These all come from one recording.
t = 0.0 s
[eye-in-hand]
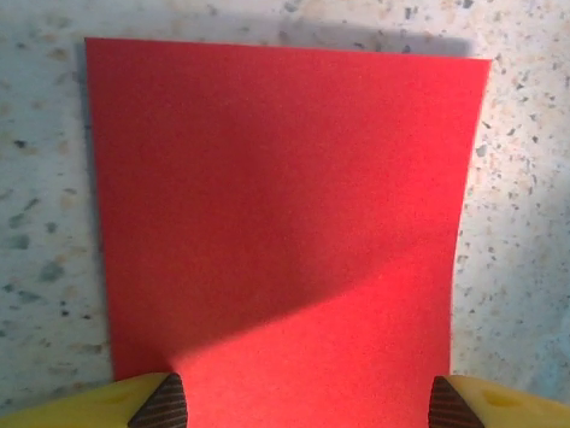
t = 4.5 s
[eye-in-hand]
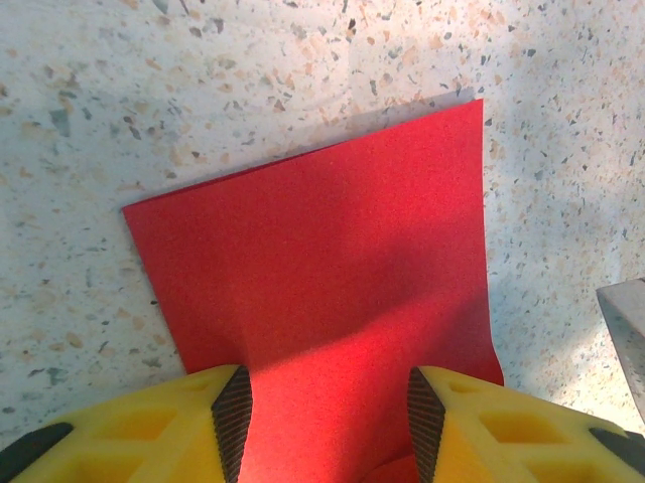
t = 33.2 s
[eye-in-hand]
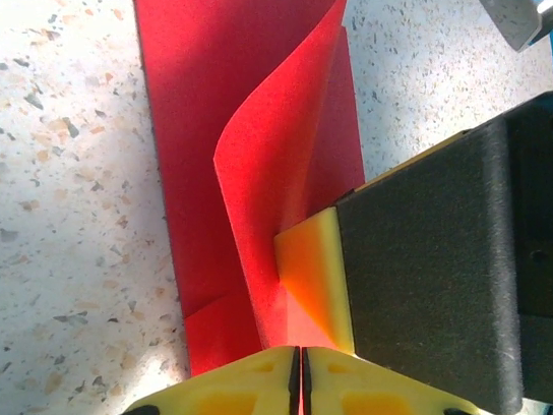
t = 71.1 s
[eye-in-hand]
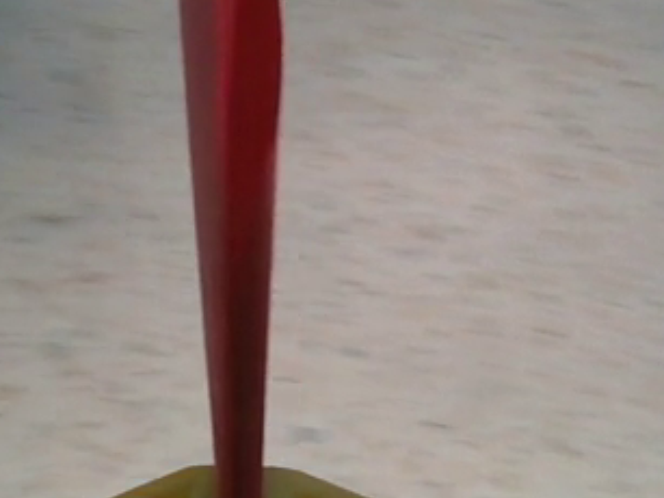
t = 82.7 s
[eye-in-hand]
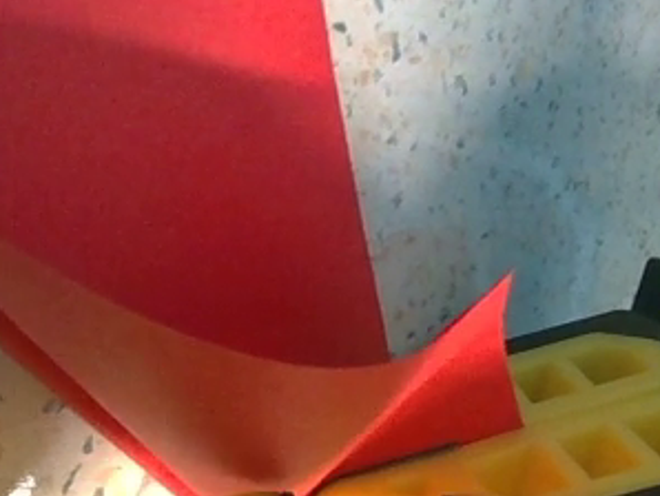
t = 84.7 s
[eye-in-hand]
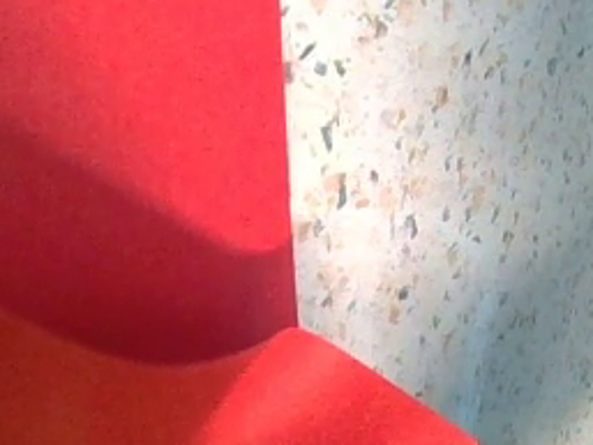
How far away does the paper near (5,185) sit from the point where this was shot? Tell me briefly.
70 millimetres, roughly.
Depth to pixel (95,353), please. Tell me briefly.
It's roughly 80 millimetres from the lens.
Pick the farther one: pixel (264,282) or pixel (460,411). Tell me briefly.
It would be pixel (460,411).
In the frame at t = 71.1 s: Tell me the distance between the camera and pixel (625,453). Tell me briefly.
272 millimetres or so.
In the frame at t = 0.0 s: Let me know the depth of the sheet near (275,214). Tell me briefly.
It's 97 millimetres away.
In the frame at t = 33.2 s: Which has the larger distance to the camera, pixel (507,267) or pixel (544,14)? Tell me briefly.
I'd go with pixel (544,14).
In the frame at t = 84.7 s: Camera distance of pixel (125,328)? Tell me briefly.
83 millimetres, roughly.
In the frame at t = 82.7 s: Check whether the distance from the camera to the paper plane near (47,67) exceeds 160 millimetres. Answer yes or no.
no
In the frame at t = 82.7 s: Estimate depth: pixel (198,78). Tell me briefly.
Roughly 105 millimetres from the viewpoint.
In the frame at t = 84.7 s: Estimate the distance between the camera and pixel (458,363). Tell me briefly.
Around 163 millimetres.
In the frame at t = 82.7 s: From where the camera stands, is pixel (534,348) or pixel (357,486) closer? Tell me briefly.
It looks like pixel (357,486) is nearer.
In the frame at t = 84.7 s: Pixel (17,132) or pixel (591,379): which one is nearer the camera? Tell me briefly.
Pixel (17,132), by the look of it.
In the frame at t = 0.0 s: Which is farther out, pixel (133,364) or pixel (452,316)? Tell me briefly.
Pixel (452,316) is further.
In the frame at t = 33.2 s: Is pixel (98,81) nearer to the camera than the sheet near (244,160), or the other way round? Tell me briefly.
Pixel (98,81), by the look of it.
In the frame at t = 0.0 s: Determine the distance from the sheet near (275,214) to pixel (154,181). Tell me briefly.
The distance is about 26 millimetres.
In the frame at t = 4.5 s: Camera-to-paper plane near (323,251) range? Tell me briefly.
The depth is 96 millimetres.
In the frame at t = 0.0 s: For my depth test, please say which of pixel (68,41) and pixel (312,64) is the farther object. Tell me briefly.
That's pixel (312,64).
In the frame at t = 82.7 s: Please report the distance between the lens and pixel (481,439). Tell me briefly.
Depth: 125 millimetres.
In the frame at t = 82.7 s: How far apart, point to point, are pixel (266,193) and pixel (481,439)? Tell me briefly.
Estimated: 47 millimetres.
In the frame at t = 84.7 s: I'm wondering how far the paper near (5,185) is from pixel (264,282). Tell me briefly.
~38 millimetres
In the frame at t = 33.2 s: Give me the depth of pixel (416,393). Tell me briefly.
About 65 millimetres.
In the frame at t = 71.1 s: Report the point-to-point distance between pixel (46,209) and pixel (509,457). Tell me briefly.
The distance is about 152 millimetres.
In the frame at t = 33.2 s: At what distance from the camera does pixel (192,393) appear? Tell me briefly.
I'd say 68 millimetres.
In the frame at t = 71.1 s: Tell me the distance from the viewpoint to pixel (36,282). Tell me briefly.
That's 215 millimetres.
